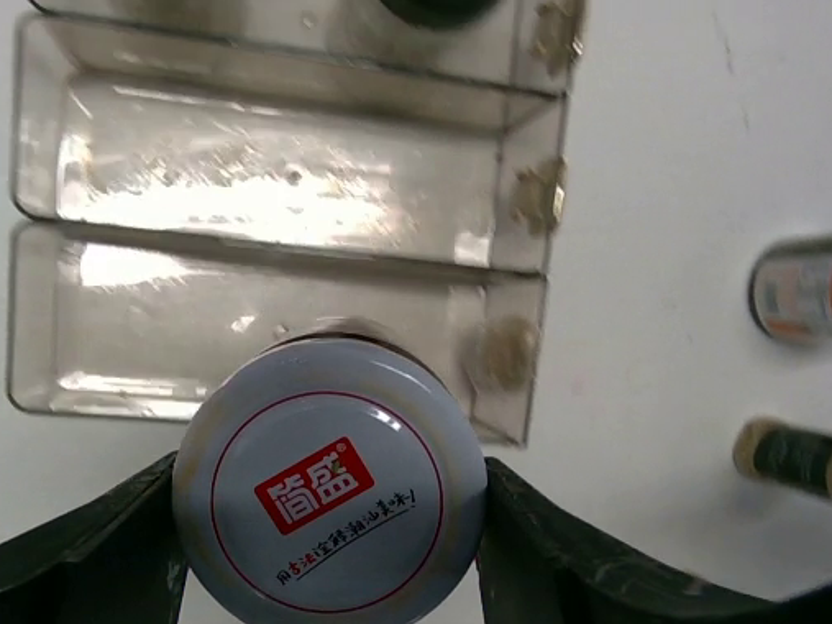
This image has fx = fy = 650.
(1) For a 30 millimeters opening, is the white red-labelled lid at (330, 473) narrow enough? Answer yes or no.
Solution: no
